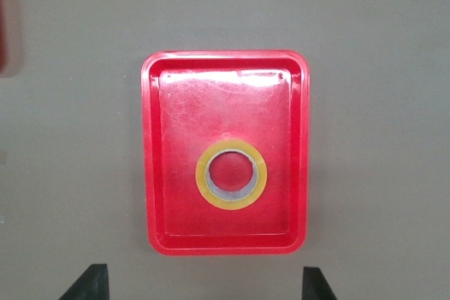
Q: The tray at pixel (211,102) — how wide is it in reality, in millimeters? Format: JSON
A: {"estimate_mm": 263}
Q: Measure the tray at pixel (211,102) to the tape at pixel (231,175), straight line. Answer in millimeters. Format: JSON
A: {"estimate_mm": 126}
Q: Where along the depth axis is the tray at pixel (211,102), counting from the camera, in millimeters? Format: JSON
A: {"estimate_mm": 548}
